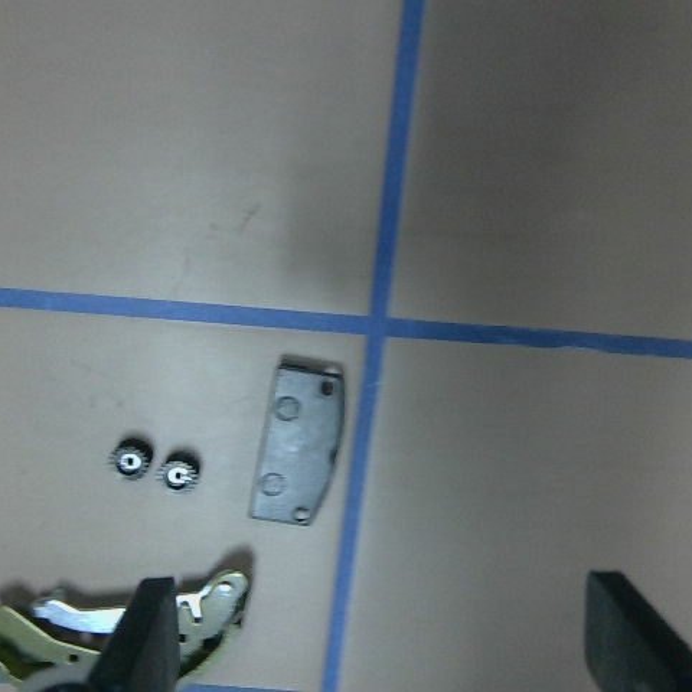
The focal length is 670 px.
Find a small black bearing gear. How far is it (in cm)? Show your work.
Pixel: (130, 457)
Edge pixels: (118, 472), (146, 444)
Size in the image = √((146 - 118)² + (472 - 444)²) = 40 px
Real size ≈ 2.2 cm
Depth = focal length × real size / size in the image = 670 × 2.2 / 40 = 36.9 cm
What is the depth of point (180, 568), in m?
0.39
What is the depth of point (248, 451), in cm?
36.8
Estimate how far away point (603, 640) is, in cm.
13.6
